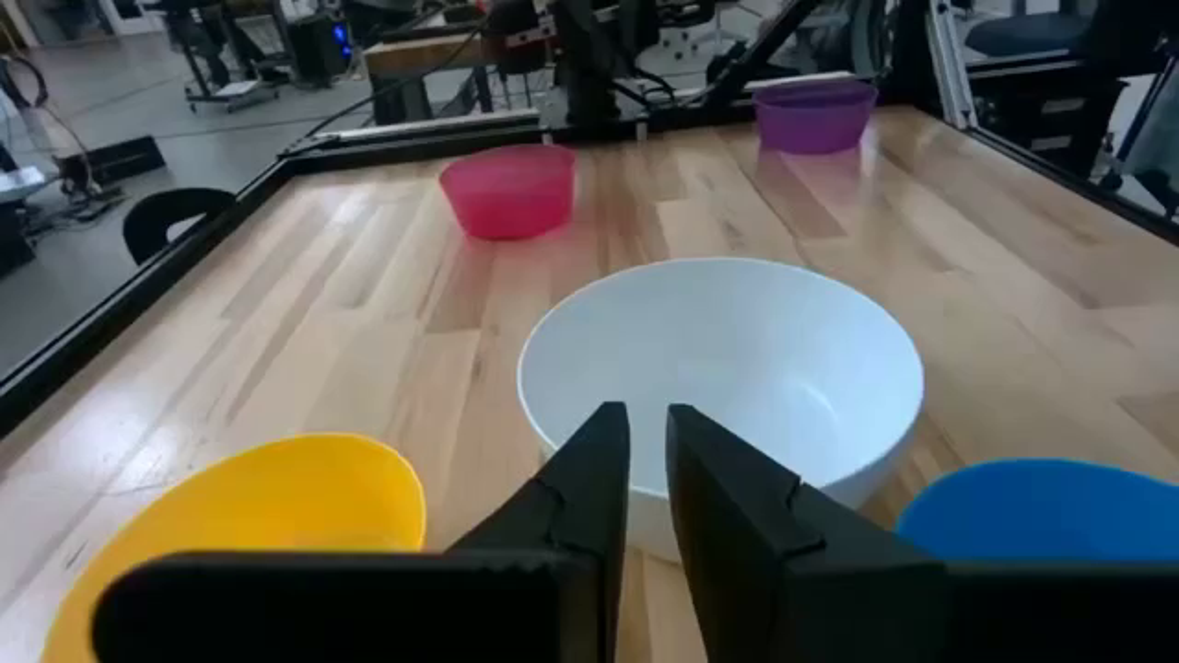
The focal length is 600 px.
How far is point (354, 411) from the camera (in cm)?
34.5
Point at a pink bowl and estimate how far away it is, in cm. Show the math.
Location: (529, 190)
Edge pixels: (446, 192), (571, 192)
Span in pixels = 571 - 446 = 125 px
Real span ≈ 10.7 cm
Depth = focal length × real span / span in pixels = 600 × 10.7 / 125 = 51.4 cm
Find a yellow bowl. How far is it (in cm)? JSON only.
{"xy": [317, 490], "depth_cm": 26.3}
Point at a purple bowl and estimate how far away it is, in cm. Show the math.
Location: (813, 113)
Edge pixels: (758, 117), (868, 117)
Span in pixels = 868 - 758 = 110 px
Real span ≈ 11.0 cm
Depth = focal length × real span / span in pixels = 600 × 11.0 / 110 = 60.0 cm
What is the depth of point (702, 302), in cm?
32.4
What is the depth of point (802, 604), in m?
0.054
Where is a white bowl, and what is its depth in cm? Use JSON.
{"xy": [739, 337], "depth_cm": 32.2}
